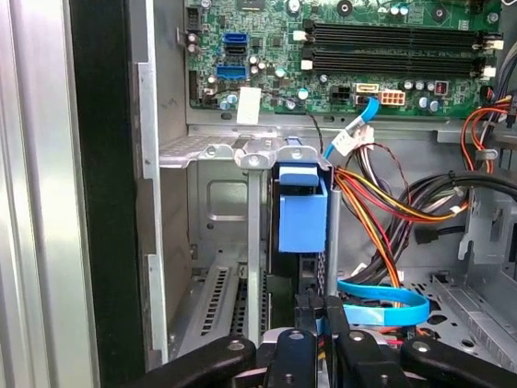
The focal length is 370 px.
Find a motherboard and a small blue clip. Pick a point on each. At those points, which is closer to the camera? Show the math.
Motherboard: at (326, 28), depth: about 28.0 cm
Small blue clip: at (415, 313), depth: about 17.2 cm
Depths: 17.2 < 28.0
Answer: small blue clip
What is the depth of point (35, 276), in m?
0.328
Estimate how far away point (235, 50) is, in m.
0.278
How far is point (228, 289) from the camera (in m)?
0.278
